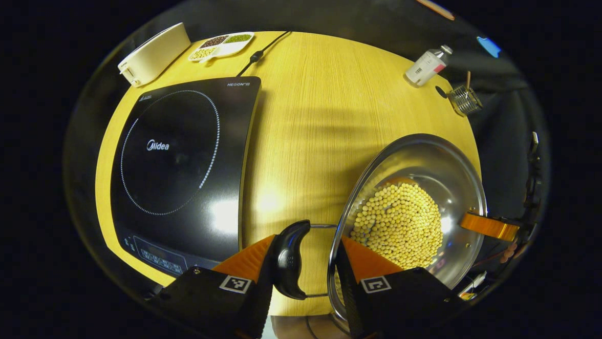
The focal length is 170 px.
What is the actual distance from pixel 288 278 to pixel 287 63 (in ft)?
1.247

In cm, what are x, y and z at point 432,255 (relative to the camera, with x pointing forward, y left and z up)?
(16.7, -21.6, -16.2)

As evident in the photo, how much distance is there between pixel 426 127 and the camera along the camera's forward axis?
10.57 inches

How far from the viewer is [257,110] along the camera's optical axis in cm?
24.2

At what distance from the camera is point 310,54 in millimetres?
284

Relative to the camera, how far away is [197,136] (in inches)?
6.87

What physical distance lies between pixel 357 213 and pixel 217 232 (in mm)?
165

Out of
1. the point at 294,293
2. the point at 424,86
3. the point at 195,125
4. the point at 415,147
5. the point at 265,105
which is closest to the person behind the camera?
the point at 294,293

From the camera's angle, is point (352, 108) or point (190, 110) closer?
point (190, 110)

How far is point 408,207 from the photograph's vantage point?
7.40 inches

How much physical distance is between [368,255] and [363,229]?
0.086m

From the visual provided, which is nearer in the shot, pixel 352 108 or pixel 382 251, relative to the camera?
pixel 382 251

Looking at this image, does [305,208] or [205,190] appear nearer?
[205,190]

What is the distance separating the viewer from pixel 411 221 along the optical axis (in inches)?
7.12

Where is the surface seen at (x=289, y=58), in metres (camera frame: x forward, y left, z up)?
(0.275, 0.028, 0.269)

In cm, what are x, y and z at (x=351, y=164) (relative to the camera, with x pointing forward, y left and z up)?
(23.6, -7.6, 0.9)

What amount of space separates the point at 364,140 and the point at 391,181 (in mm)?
90

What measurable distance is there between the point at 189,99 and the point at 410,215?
373 millimetres

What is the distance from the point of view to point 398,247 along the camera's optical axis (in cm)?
16.8

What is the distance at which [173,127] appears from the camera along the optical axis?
0.171 m

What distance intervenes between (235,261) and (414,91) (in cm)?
48.3

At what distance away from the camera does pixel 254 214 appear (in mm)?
210

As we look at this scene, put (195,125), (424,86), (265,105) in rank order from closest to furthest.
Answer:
(195,125), (265,105), (424,86)
